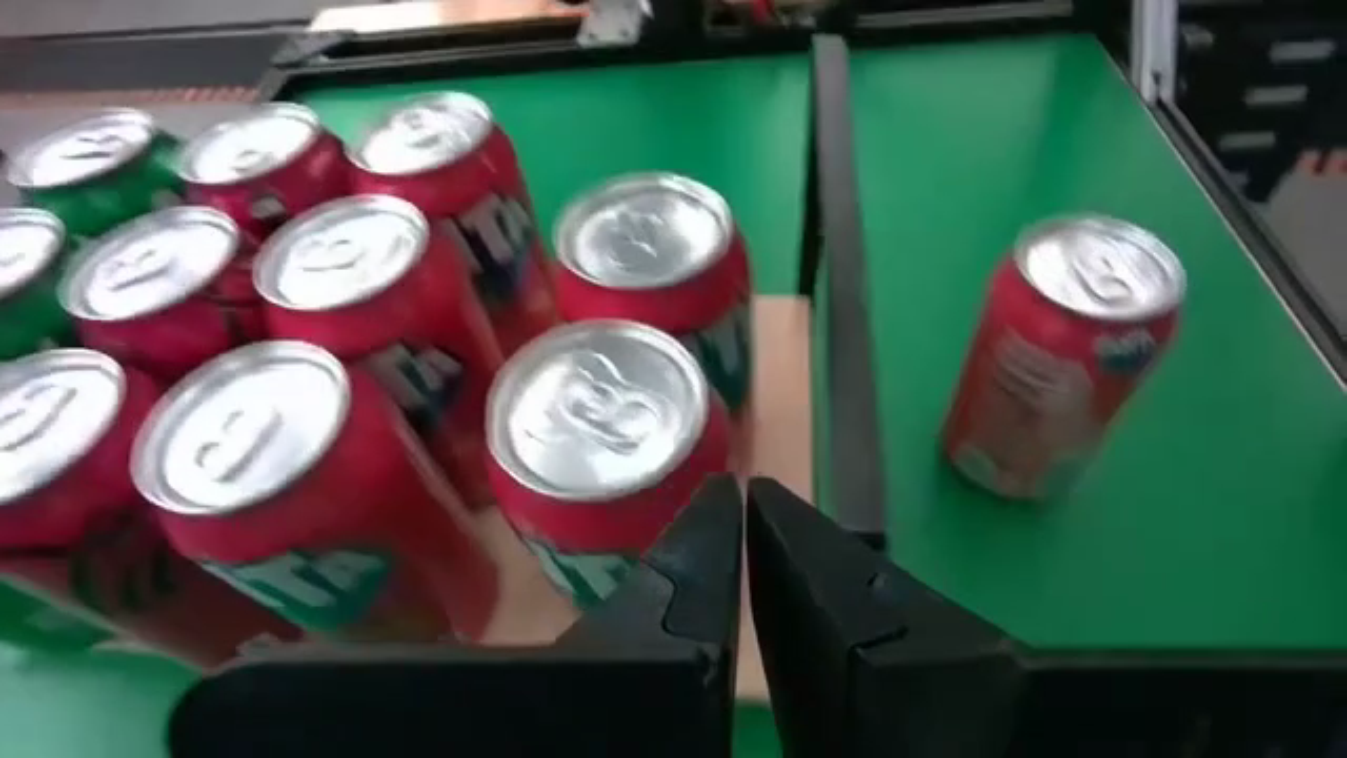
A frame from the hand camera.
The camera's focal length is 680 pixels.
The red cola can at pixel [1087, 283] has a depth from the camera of 23.9 centimeters.
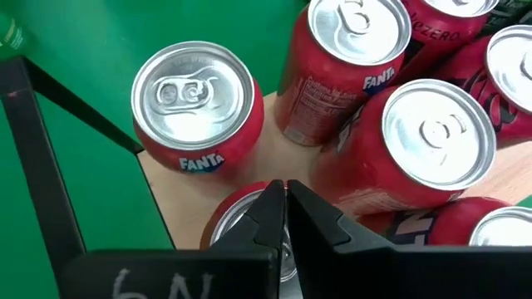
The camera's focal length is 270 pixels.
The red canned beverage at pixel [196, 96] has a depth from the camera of 12.0 centimeters.
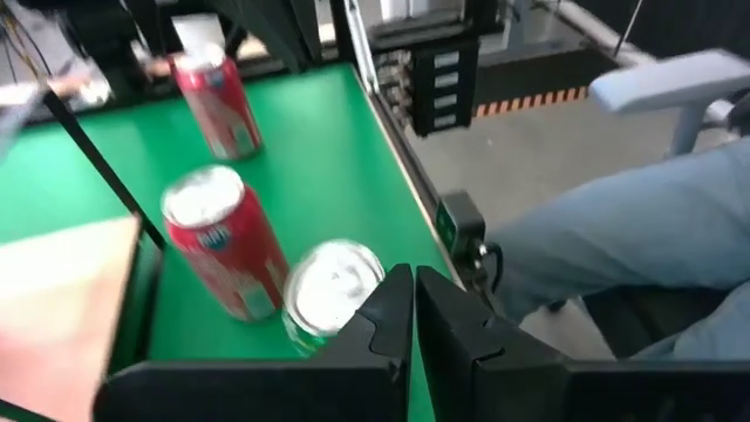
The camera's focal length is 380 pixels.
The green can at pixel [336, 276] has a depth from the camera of 19.7 centimeters.
